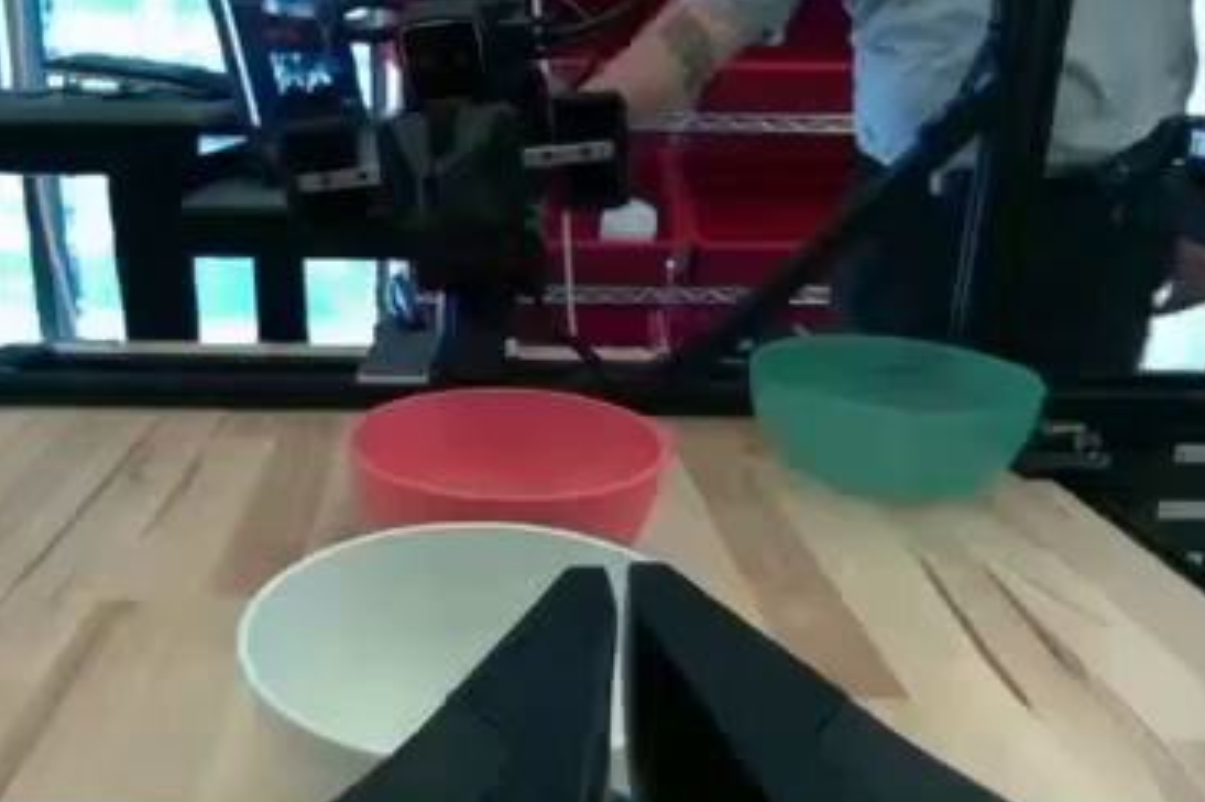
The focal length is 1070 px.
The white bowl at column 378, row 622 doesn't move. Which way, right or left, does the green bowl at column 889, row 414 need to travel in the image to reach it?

left

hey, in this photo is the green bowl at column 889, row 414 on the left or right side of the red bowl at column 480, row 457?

right

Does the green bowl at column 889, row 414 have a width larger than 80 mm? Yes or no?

yes

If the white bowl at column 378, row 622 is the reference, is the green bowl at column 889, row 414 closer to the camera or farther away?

farther

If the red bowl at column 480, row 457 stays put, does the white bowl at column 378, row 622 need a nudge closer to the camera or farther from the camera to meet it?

farther

